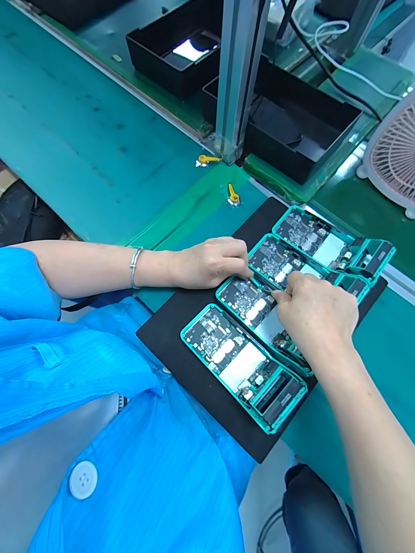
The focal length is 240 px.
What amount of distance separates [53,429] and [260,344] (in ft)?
0.848

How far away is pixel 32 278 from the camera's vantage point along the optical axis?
0.300 metres

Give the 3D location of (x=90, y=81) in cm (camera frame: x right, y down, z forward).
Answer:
(-26.2, -43.7, 53.6)

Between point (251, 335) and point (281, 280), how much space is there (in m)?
0.103

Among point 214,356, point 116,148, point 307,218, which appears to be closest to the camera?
point 214,356

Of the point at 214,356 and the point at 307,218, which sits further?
the point at 307,218

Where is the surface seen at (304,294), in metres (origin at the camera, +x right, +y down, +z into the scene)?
(0.116, 0.021, 0.284)

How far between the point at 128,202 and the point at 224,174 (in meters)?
0.195

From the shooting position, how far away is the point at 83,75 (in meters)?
0.543

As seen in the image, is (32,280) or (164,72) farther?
(164,72)

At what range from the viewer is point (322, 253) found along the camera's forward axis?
411mm

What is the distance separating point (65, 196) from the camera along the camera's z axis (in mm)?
458

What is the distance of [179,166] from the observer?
479 mm

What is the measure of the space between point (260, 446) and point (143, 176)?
489 millimetres

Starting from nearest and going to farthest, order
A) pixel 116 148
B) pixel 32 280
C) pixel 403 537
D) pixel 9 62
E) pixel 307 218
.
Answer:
1. pixel 403 537
2. pixel 32 280
3. pixel 307 218
4. pixel 116 148
5. pixel 9 62

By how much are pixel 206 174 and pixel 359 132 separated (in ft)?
1.096

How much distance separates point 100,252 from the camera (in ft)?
1.167

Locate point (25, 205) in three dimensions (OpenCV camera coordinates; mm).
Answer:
(-410, -161, 540)

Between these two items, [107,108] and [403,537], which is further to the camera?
[107,108]

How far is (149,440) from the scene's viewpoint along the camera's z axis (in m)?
0.219

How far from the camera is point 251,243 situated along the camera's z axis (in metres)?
0.406

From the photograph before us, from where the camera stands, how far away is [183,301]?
38.5cm

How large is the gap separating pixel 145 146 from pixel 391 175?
0.484 meters
